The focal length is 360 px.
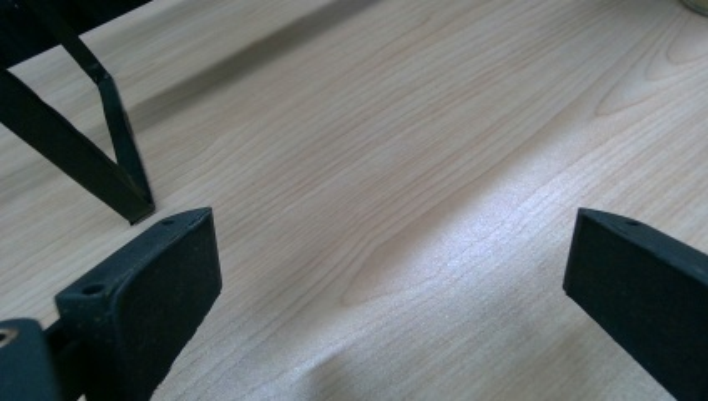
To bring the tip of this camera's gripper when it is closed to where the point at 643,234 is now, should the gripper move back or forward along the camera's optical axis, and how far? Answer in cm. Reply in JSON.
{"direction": "back", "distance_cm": 4.4}

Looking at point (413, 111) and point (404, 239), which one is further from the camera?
point (413, 111)

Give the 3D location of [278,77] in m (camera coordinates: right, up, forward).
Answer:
(-0.049, 0.080, 0.233)

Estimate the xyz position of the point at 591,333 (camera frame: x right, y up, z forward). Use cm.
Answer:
(6.6, -3.7, 10.0)

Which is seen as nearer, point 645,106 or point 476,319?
point 476,319

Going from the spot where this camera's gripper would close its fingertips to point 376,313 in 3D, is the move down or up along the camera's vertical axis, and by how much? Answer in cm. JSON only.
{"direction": "down", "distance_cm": 2.9}

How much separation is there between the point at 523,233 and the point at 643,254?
2.28 inches

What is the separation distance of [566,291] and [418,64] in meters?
0.145

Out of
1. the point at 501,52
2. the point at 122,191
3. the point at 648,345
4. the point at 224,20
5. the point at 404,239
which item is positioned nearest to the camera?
the point at 648,345

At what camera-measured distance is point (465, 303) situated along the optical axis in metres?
0.114

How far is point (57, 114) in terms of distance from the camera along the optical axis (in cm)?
13.3

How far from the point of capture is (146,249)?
7.1 cm

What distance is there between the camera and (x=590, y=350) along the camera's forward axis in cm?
9.7

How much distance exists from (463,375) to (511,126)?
0.105 m

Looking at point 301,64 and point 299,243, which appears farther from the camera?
point 301,64

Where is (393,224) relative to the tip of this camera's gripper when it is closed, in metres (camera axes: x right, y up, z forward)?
(0.005, -0.002, 0.026)

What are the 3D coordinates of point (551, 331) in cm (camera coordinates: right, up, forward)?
(5.6, -3.7, 10.3)

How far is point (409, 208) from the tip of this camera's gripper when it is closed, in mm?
32

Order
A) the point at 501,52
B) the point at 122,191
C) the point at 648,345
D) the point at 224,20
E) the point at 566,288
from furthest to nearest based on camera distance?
the point at 224,20 → the point at 501,52 → the point at 122,191 → the point at 566,288 → the point at 648,345

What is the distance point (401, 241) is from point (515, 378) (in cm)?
5.6

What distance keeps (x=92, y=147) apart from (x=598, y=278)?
0.178 metres

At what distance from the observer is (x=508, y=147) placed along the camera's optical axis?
0.149 m

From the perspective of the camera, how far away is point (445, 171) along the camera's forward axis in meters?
0.150

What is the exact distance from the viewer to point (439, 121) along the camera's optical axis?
170mm

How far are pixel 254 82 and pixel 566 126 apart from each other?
0.182m

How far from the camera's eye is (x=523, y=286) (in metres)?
0.113

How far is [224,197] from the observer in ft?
0.568
